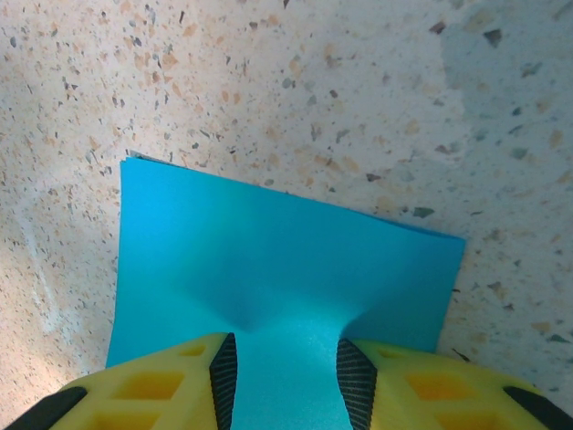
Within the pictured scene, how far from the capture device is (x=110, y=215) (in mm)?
122

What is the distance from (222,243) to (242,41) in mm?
51

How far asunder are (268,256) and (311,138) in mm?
33

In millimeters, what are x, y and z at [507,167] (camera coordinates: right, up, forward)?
(37, 8, 60)

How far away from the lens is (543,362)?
67 mm

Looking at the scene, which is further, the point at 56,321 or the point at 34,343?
the point at 34,343

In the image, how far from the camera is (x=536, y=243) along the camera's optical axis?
6.1 centimetres

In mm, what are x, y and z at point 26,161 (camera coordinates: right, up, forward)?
(-102, 21, 139)

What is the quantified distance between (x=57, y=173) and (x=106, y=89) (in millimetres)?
47

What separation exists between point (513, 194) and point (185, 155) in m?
0.076

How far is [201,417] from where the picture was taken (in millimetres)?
63

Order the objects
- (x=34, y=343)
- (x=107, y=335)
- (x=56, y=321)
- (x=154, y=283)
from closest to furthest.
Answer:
(x=154, y=283) < (x=107, y=335) < (x=56, y=321) < (x=34, y=343)

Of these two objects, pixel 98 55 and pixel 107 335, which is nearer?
pixel 98 55

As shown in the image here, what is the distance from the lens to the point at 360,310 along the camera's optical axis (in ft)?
0.273

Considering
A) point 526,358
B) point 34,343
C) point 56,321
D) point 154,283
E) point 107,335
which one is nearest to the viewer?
point 526,358

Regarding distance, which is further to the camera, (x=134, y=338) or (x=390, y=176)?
(x=134, y=338)

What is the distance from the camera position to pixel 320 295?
8.8 centimetres

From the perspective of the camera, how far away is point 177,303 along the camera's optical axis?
0.118 meters

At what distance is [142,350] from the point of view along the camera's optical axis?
0.140 meters

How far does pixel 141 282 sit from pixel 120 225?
21 mm

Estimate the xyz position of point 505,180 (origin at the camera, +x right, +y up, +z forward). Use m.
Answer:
(0.037, 0.006, 0.061)

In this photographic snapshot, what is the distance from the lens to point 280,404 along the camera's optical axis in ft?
0.356
